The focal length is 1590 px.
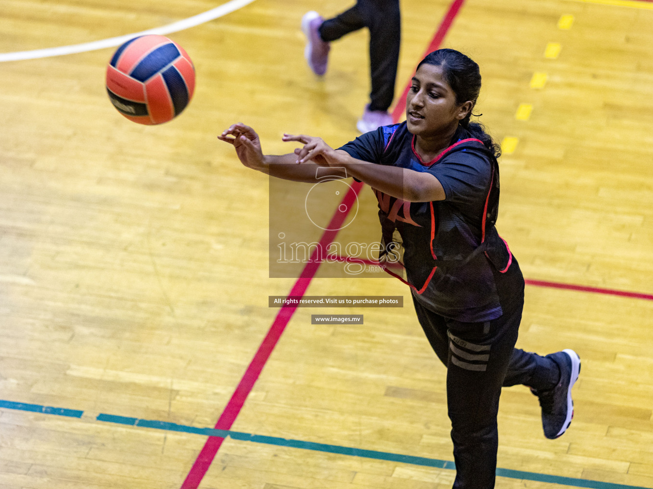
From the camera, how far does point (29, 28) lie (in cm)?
1290

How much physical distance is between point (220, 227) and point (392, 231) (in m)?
3.94

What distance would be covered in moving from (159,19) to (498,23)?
2814 mm

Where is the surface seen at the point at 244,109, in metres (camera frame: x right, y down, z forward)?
(-0.58, -0.96, 11.29)

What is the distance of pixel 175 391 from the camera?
24.7 feet

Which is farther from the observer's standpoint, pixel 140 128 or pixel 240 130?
pixel 140 128

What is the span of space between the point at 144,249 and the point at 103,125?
2120mm

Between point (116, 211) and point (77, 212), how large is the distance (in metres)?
0.23

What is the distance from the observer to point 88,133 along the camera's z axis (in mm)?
10814

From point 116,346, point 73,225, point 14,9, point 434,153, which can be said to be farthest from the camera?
point 14,9

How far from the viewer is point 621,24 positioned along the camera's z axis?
13079 mm

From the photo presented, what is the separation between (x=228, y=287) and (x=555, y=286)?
179 centimetres

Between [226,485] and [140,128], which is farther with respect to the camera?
[140,128]

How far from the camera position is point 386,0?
1051cm

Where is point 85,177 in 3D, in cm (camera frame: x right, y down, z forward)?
(-153, -42, 1009)

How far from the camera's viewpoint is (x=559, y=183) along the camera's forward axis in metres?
10.1

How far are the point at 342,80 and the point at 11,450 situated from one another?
5.83 meters

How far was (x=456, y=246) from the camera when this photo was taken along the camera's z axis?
17.3ft

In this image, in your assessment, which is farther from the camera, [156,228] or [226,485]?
[156,228]

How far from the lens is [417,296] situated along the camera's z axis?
5.76m

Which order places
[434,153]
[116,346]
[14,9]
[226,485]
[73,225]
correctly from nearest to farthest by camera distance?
[434,153]
[226,485]
[116,346]
[73,225]
[14,9]

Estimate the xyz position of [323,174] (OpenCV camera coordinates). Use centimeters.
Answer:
(-1, -25, 555)

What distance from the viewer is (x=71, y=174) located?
10.1 m
